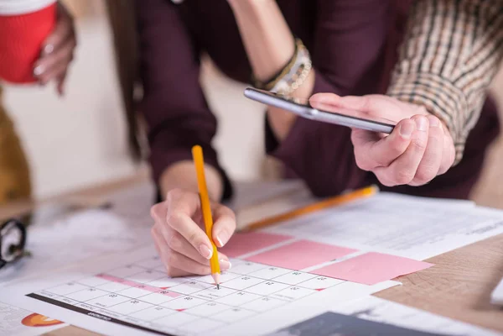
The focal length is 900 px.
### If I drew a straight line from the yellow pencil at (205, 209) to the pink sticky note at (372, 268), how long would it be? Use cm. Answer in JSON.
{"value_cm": 15.6}

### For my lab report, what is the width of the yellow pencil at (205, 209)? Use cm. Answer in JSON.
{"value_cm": 0.8}

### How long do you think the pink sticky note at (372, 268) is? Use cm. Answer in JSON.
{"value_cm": 10.1}

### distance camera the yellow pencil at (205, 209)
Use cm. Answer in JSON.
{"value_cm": 79.8}

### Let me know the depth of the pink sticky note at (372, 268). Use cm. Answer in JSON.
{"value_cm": 75.1}

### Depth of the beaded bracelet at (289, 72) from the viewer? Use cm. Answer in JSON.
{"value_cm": 92.6}

